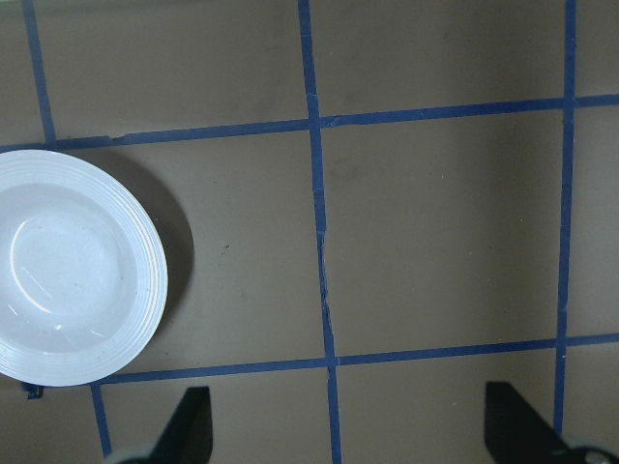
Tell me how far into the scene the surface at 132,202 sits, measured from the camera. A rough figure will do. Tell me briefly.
Approximately 39 cm.

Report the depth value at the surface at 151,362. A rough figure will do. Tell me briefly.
Somewhere near 46 cm.

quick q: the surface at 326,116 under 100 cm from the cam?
Yes

